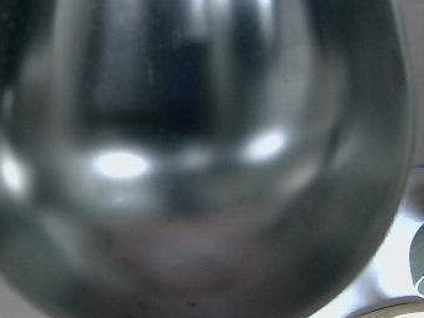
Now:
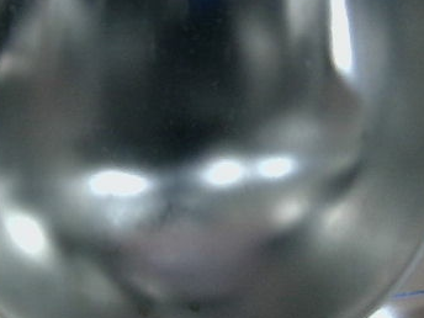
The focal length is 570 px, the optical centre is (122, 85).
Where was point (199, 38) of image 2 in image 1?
moved
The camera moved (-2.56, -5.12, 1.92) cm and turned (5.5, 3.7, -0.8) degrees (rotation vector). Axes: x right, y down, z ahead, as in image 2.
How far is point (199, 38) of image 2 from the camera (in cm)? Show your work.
Same point in image 1: it moved, so can't triangulate
Estimated depth: about 8.6 cm
